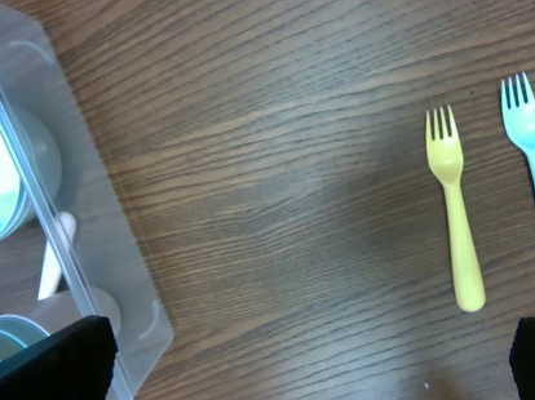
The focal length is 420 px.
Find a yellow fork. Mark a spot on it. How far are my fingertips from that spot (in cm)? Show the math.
Where the fingertips would meet: at (305, 341), depth ≈ 9.5 cm
Yellow fork: at (443, 146), depth ≈ 30.9 cm
Forward = object depth - fingertip depth = 30.9 - 9.5 = 21.4 cm
Right of the fingertips ≈ 10.2 cm
Down from the fingertips ≈ -6.6 cm
Straight-line distance = √(forward² + right² + down²) = √(21.4² + 10.2² + (-6.6)²) = 24.6 cm
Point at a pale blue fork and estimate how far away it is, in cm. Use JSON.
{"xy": [521, 111], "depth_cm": 29.9}
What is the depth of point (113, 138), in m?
0.348
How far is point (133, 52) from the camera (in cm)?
33.4
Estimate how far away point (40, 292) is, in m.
0.364
